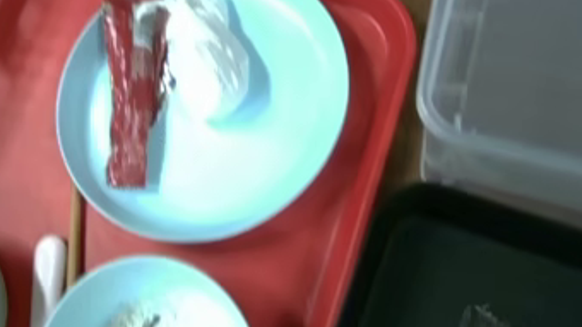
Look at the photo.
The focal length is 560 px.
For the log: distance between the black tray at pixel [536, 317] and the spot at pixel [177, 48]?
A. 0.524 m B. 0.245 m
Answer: B
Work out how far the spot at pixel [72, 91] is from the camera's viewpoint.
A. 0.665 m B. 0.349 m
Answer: B
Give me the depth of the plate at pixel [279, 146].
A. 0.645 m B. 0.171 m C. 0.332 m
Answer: C
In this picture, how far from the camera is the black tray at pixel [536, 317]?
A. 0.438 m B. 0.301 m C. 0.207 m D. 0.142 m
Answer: B
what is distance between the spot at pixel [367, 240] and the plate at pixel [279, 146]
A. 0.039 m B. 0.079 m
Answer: B
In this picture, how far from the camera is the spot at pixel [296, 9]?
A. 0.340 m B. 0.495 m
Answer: A
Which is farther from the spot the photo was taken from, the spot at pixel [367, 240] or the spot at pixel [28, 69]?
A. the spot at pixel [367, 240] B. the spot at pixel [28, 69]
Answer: B
